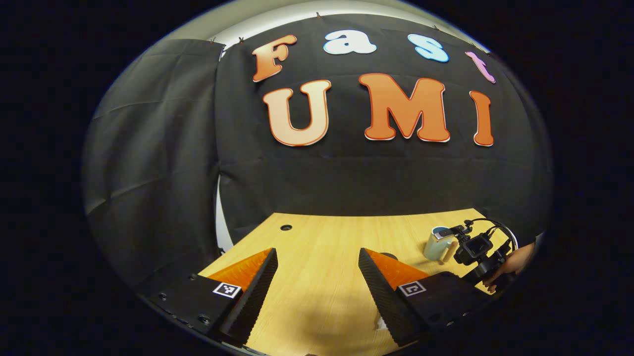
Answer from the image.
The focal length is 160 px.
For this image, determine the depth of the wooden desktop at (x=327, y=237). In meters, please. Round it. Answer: 0.51 m
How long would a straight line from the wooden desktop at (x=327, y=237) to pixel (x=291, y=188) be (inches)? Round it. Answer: 12 in
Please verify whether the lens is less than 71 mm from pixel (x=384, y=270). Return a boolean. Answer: false
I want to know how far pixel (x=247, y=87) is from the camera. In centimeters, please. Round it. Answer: 61 cm
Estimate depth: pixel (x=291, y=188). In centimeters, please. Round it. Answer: 69 cm
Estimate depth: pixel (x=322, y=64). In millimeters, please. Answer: 492 mm
